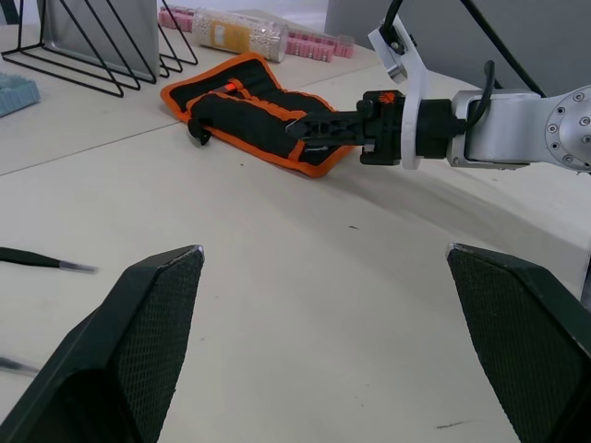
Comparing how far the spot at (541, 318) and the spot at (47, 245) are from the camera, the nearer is the spot at (541, 318).
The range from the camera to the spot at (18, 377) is 6.5 in.
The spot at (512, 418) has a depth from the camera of 2.9 in.
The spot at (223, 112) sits 14.7 in from the camera.
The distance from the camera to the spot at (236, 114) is 14.6 in.
